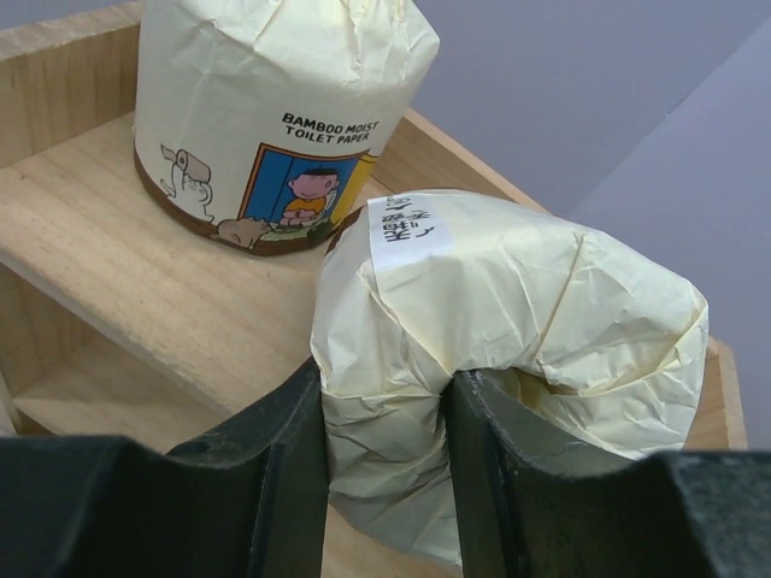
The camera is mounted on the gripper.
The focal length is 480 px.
**Question:** With x increasing to the right across the image, is the x-coordinate of the cream-wrapped roll @ (271, 101) greater than that of the label @ (407, 231)?
**Answer:** no

**Question:** Should a hand pushing the cream-wrapped roll @ (271, 101) toward the gripper rest on its right side, camera's view?
**Answer:** no

